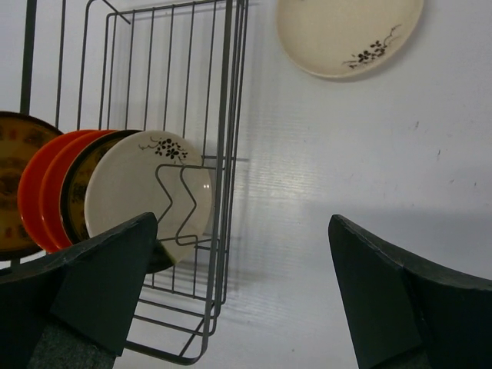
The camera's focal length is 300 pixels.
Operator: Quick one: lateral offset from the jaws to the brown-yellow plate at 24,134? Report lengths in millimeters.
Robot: Just about 235 mm to the left.
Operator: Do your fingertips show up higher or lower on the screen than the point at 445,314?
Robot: The fingertips are higher in the photo.
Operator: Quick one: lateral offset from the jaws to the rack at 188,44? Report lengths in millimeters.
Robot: Just about 81 mm to the left.
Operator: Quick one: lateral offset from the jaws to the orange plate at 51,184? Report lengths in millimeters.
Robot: Just about 185 mm to the left.
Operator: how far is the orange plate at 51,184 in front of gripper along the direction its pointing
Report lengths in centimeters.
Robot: It's 9.8 cm.
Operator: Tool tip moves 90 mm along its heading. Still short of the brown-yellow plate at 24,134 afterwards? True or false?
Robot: true
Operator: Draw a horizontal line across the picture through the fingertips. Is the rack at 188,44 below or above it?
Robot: The rack at 188,44 appears above the fingertips in the picture.
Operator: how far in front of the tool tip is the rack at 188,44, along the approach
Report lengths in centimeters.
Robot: 31.4 cm more.
